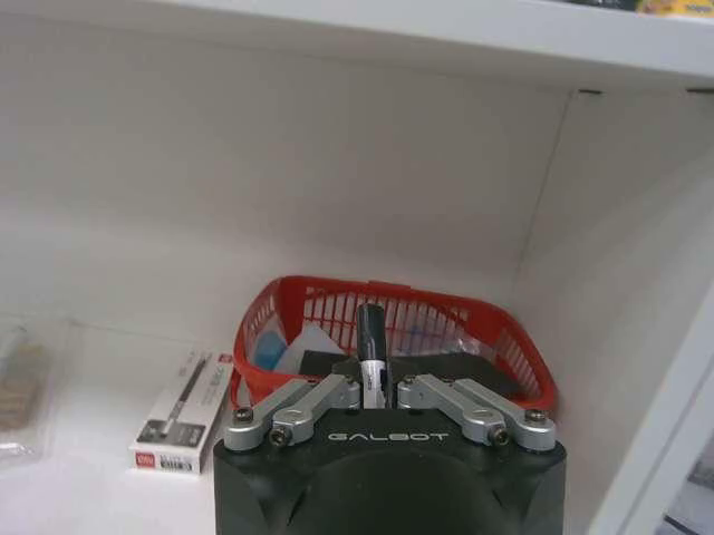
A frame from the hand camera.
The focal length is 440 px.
Q1. So how far away from us is the surface at [92, 426] in this picture in inches? Leave out the unit.
A1. 15.2

Q2. How far back from the lens is the red basket at [491, 323] in inches? Leave out the unit.
A2. 17.8

Q3. How far is the black pen at [370, 336] from where the picture was taken in inches? Leave out the unit.
A3. 8.5

Q4. dist the red basket at [491, 323] to the black pen at [370, 336] in inches? Leave out the unit.
A4. 10.7

